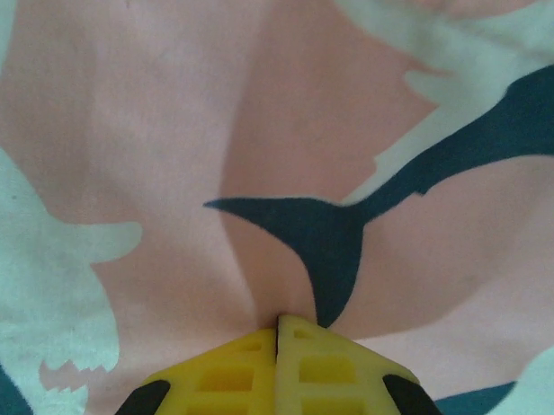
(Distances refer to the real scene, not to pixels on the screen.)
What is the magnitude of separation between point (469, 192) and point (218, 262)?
0.074 m

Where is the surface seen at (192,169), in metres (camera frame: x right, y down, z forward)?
(-0.021, -0.009, 0.086)

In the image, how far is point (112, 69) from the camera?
3.01 inches

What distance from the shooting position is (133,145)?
3.22 inches

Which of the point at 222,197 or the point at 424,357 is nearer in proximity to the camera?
the point at 222,197

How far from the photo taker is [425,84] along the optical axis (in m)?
0.091

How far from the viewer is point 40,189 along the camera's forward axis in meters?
0.080

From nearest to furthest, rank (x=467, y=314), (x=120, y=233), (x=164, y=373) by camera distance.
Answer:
1. (x=164, y=373)
2. (x=120, y=233)
3. (x=467, y=314)

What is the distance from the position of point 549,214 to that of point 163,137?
11.6cm

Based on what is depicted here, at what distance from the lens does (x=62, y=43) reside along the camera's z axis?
0.241 feet

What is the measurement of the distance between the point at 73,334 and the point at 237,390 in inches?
1.95

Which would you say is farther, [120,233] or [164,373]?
[120,233]

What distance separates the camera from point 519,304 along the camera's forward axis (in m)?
0.118

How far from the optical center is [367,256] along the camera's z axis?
0.328 feet

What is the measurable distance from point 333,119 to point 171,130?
40 millimetres

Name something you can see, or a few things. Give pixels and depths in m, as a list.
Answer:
- pink cloth [259,169]: 0.089 m

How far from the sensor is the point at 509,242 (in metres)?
0.109

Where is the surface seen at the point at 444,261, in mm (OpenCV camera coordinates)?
(50, 16, 106)
